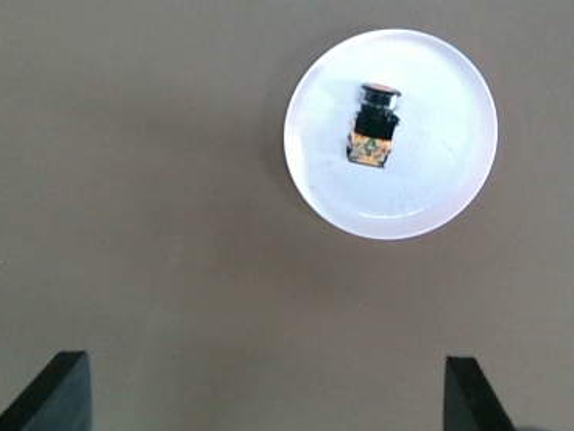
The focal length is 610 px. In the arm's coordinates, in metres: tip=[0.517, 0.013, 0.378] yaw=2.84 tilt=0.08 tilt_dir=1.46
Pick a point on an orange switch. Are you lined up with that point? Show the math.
Orange switch: at (372, 130)
Going straight down, the gripper lands at: (289, 136)
Offset right in the picture ≈ 0.069 m
Offset up in the picture ≈ 0.006 m
Picture right, in the arm's axes = (cos(yaw), sin(yaw)) = (cos(2.84), sin(2.84)) = (-0.955, 0.297)
Picture up, in the arm's axes = (-sin(yaw), cos(yaw)) = (-0.297, -0.955)
Move = offset right * picture right + offset up * picture up = 0.069 * (-0.955, 0.297) + 0.006 * (-0.297, -0.955) = (-0.068, 0.015) m
New position = tip + move = (0.517, 0.013) + (-0.068, 0.015) = (0.449, 0.028) m
Distance to move = sqrt((-0.068)^2 + 0.015^2) = 0.070 m
Lined up (within 0.02 m)? 0.070 >= 0.02, so no
